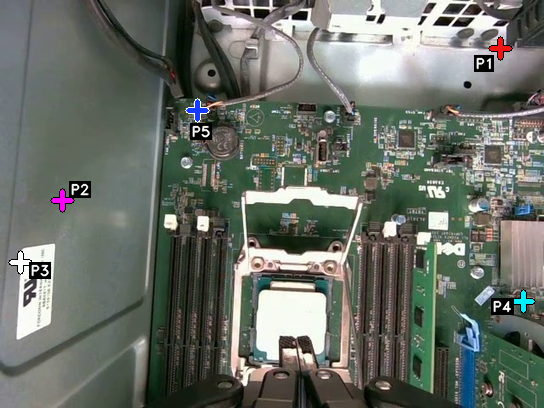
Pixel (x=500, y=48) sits 241 mm from the camera.
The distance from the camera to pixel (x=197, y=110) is 228 mm.
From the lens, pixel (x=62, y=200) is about 127 mm away.
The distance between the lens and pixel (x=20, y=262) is 107 mm.
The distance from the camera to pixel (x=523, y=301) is 214 mm.
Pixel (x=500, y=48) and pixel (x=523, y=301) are 178 mm apart.
